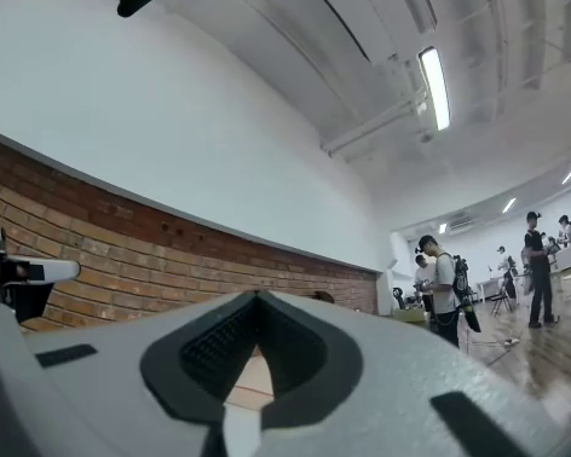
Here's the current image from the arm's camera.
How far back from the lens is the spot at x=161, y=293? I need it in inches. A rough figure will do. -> 26 inches.
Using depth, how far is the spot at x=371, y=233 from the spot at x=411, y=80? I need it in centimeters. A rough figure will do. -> 221 centimeters.
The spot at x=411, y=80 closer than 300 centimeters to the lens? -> Yes.
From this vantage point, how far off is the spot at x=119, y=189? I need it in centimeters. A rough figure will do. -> 50 centimeters.
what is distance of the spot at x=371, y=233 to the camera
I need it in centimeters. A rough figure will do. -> 291 centimeters.
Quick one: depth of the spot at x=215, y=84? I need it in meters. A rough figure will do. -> 0.98 meters.
